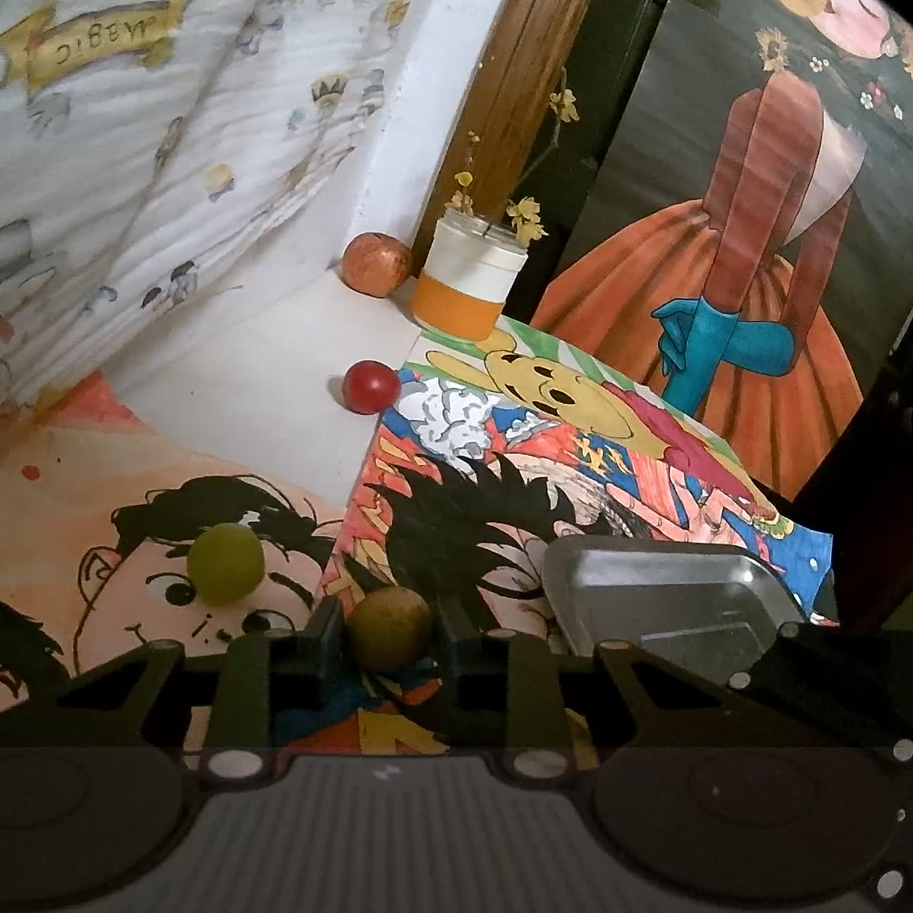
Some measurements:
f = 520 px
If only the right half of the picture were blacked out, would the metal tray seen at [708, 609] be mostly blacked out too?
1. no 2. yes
2.
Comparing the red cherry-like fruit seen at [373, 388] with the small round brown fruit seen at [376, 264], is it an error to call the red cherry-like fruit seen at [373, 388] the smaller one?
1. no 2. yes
1.
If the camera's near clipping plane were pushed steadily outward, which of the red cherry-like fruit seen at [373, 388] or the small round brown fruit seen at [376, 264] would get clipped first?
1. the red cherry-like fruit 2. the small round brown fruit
1.
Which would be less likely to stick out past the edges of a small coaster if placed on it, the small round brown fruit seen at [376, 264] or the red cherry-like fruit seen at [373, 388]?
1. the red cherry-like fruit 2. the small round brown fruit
1.
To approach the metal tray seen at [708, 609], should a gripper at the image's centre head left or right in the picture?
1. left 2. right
2.
